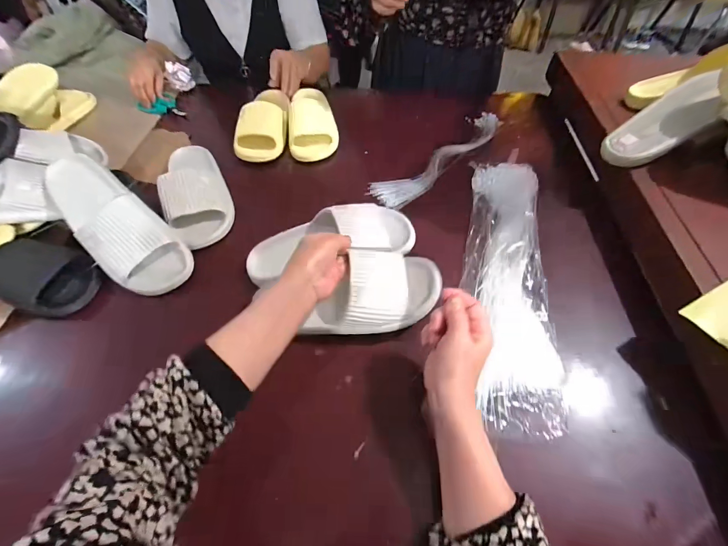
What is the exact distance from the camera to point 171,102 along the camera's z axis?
2.880 ft

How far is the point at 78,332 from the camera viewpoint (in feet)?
2.16

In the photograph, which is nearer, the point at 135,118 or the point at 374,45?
the point at 374,45

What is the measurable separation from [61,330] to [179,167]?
38.5cm

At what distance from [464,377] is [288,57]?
749 millimetres

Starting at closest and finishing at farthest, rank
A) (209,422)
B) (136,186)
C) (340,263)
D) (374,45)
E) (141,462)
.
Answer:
1. (141,462)
2. (209,422)
3. (340,263)
4. (136,186)
5. (374,45)

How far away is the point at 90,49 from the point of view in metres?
1.26

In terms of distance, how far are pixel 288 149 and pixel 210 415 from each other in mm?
588

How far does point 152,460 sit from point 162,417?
0.104ft

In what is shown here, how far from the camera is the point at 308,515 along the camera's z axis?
504mm

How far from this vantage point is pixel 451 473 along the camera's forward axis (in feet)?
1.08

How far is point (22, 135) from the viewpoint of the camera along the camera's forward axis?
0.57 meters

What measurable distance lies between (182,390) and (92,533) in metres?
0.11

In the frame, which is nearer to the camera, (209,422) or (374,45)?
(209,422)

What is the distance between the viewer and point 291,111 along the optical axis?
742 millimetres

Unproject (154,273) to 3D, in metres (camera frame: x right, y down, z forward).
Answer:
(-0.330, 0.000, 0.520)

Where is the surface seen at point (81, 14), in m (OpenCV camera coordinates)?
(-1.140, -1.046, 1.334)

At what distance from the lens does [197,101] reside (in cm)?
89.0

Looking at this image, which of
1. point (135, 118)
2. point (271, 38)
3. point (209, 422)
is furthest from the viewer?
point (135, 118)

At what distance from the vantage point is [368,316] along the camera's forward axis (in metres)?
0.43

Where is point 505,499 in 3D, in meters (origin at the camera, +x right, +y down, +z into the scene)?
(0.131, 0.211, 0.307)

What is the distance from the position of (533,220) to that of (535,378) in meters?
0.27

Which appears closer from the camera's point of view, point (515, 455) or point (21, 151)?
point (21, 151)
